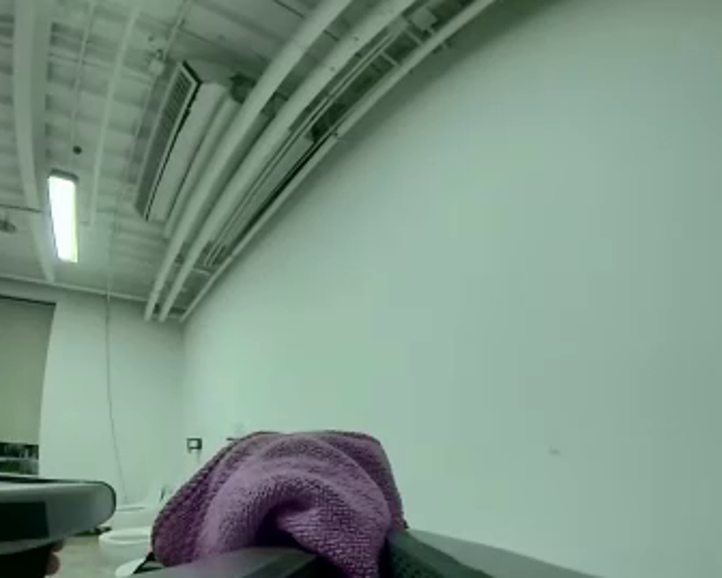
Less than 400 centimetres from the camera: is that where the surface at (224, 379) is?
Yes.

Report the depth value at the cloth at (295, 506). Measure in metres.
0.080 metres.

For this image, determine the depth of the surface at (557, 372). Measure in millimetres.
685 millimetres.

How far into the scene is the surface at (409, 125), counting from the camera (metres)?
1.408 metres.

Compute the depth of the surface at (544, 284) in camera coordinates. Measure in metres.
0.783 metres.

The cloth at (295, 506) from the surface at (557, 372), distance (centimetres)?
78.9 centimetres.

